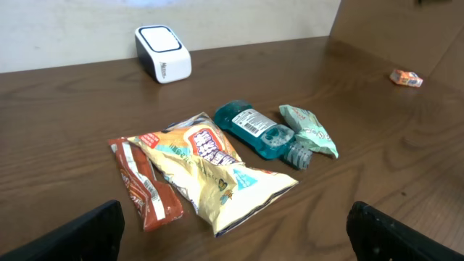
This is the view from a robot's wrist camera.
Question: How far do the fingertips need to slide left or right to match up with the teal Listerine bottle at pixel (266,135)?
A: left by 2.0 inches
B: right by 2.0 inches
Answer: B

Question: i need the depth for the green packet at pixel (313,138)
A: 14.9 inches
B: 7.9 inches
Answer: A

Question: What left-right shift would put the TCP in line with the green packet at pixel (313,138)?
A: left by 5.1 inches
B: right by 5.1 inches
Answer: B

Question: With 2 inches more along my pointing direction, would I still be short of the cream snack bag at pixel (229,189)?
A: No
B: Yes
Answer: B

